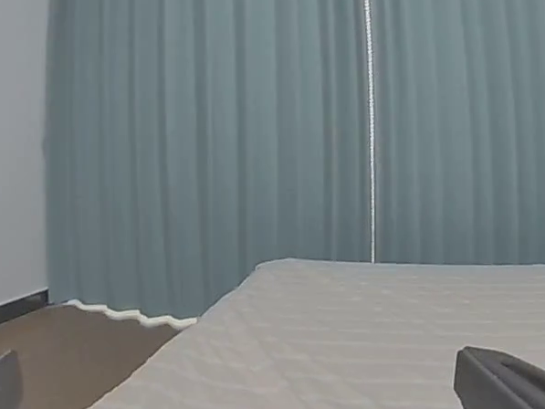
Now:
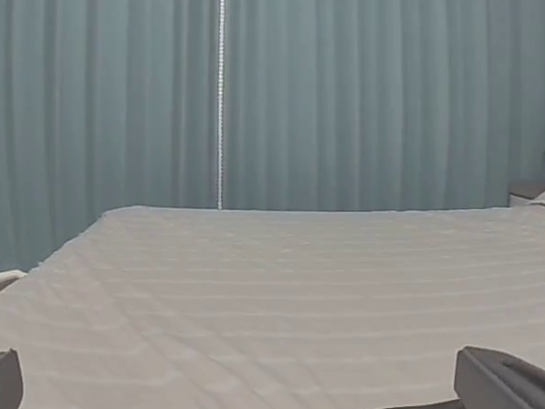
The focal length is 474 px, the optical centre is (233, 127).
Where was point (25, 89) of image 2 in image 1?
[178, 142]
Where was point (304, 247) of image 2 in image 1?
[463, 306]
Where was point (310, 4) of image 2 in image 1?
[460, 45]
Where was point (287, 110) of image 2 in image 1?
[440, 157]
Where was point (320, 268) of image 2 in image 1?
[481, 330]
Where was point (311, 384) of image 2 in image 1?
out of view
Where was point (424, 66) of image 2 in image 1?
out of view
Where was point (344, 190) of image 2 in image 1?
[502, 240]
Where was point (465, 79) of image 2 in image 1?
out of view
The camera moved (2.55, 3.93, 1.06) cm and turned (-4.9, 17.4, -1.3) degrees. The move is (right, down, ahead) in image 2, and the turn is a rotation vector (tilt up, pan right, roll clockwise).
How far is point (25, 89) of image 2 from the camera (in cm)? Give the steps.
Same point in image 1: (178, 142)
Lens distortion: too large to triangulate
Depth: about 197.1 cm
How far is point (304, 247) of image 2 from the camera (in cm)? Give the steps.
Same point in image 1: (463, 306)
Lens distortion: too large to triangulate
Depth: about 120.0 cm
